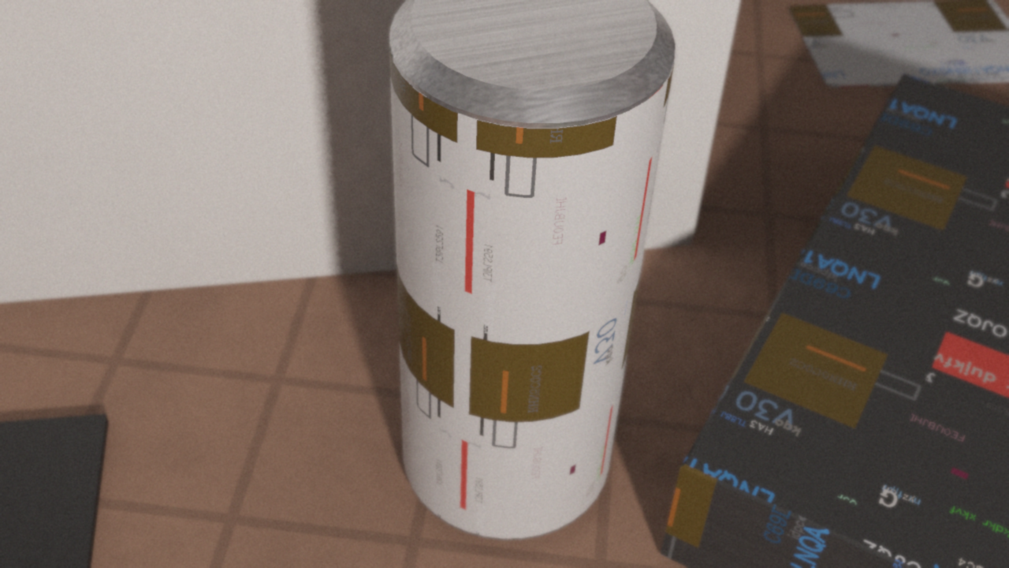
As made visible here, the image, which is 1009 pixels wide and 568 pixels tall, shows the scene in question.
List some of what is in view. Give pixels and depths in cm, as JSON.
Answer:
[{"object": "card", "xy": [906, 42], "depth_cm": 46.3}]

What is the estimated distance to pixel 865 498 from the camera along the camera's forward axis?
267mm

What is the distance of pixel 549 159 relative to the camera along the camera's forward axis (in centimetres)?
21.1

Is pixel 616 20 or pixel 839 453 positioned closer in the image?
pixel 616 20

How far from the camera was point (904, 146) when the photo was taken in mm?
358

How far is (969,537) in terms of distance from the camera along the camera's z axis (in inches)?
10.26

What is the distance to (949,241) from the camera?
32.8 cm

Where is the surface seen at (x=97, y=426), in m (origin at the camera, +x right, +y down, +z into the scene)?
(-0.106, 0.037, 0.314)

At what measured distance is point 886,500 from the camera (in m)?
0.27

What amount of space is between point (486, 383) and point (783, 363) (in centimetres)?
8.2

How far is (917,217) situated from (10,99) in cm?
24.2

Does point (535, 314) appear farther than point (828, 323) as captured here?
No

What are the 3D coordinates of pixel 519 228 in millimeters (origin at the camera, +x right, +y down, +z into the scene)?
(3, -10, 222)

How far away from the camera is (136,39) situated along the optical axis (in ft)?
0.97

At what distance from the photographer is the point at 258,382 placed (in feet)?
1.09

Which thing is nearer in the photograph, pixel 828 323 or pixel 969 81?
pixel 828 323
